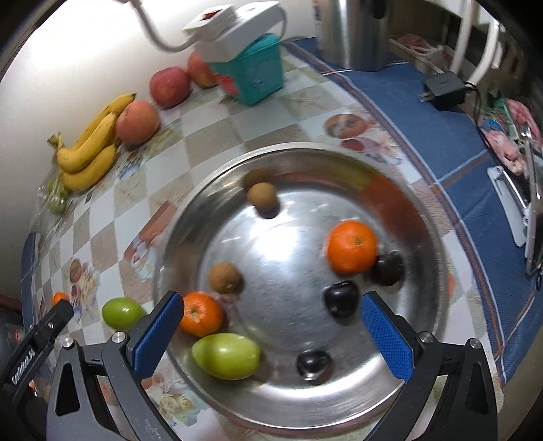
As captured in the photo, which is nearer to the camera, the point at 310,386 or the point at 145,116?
the point at 310,386

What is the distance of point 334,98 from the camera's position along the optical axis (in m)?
0.213

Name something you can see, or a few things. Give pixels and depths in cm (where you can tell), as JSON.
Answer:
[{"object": "charger", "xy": [443, 86]}, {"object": "steel bowl", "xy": [424, 217], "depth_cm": 12.5}, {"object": "green fruit", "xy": [225, 355], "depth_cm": 12.3}, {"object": "steel kettle", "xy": [356, 30]}, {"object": "power strip", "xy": [240, 33]}]

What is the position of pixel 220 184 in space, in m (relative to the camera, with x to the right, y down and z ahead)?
(-0.043, -0.042, 0.171)

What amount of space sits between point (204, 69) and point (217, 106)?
0.076m

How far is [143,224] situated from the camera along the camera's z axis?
20.8 centimetres

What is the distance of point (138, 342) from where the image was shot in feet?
0.201

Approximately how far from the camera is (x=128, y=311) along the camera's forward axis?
0.156m

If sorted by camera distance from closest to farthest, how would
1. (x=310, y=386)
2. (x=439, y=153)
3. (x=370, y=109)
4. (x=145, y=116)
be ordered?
1. (x=310, y=386)
2. (x=439, y=153)
3. (x=370, y=109)
4. (x=145, y=116)

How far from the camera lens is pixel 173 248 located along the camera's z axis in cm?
16.2

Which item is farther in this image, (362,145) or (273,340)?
(362,145)

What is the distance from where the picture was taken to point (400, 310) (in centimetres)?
13.5

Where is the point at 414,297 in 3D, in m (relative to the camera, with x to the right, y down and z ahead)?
(0.114, 0.051, 0.131)

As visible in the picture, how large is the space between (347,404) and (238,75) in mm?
330

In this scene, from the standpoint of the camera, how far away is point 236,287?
17.0cm

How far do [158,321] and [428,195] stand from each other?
0.234 m

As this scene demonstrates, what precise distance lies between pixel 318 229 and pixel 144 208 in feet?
0.645

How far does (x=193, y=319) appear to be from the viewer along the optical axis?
13.8 cm
